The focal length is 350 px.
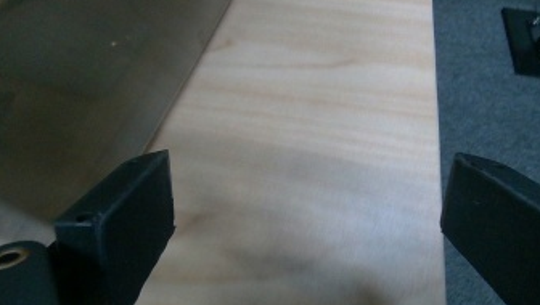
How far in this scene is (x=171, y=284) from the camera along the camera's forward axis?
12.2 cm

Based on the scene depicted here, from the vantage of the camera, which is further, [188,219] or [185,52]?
[185,52]

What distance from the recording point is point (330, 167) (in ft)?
0.482

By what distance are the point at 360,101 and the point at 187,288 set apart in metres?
0.110

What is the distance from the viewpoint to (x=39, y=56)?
17.7 cm

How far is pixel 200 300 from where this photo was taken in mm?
119

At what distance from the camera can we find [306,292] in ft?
0.397

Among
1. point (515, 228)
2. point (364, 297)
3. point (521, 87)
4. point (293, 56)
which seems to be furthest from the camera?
point (521, 87)

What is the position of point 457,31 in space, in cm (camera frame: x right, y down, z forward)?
(62.0, -40.2, 114.9)

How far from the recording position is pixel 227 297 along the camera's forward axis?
12.0cm

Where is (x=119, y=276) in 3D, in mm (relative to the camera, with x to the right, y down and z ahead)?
(-28, 23, 65)

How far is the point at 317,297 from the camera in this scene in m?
0.120

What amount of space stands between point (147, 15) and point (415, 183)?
16.5 centimetres

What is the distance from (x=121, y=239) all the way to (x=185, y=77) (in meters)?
0.119

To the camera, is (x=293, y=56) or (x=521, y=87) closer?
(x=293, y=56)

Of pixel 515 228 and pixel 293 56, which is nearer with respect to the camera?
pixel 515 228

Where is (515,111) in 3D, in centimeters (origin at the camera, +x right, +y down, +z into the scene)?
(69.6, -11.7, 98.1)

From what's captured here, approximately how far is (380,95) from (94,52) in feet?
0.478

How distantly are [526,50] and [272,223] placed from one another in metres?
1.296

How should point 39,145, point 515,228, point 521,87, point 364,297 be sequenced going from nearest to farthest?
point 515,228 → point 364,297 → point 39,145 → point 521,87

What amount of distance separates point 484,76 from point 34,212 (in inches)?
47.39

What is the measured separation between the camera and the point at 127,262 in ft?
0.224

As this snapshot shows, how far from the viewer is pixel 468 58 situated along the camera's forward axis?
108.4cm
